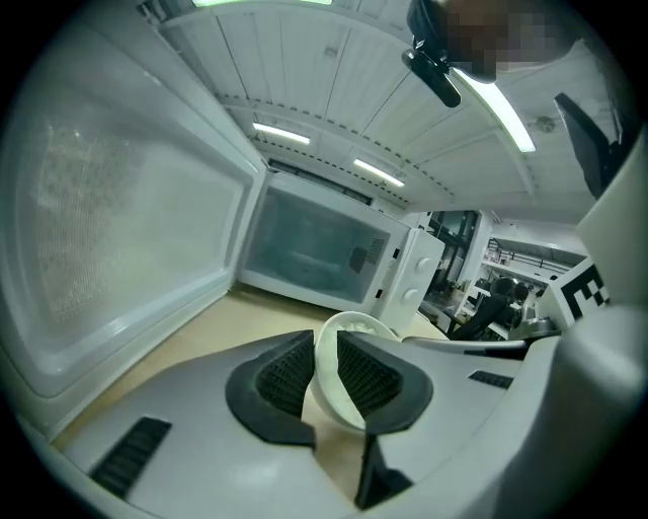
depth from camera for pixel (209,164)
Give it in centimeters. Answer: 12.4 centimeters.
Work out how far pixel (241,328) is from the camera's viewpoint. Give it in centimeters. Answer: 20.6 centimeters.
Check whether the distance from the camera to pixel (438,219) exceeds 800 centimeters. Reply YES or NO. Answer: NO.
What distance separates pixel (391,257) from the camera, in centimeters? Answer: 33.6 centimeters.
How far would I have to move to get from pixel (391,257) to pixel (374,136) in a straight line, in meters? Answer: 3.003 meters.
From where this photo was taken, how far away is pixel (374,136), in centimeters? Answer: 228.1 centimeters.
